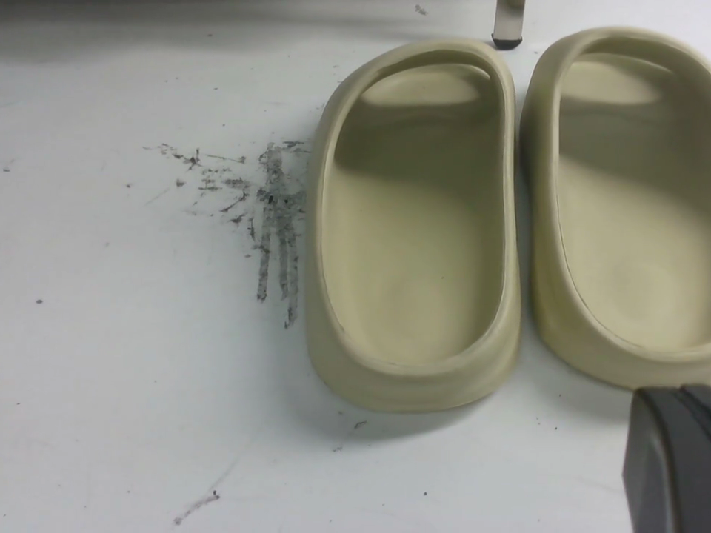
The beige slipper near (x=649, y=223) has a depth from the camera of 12.1 inches.
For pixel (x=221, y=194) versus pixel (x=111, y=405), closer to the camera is pixel (x=111, y=405).
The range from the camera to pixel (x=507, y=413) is 10.2 inches.
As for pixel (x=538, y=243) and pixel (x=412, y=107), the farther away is pixel (x=412, y=107).
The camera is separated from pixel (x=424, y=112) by 13.6 inches.
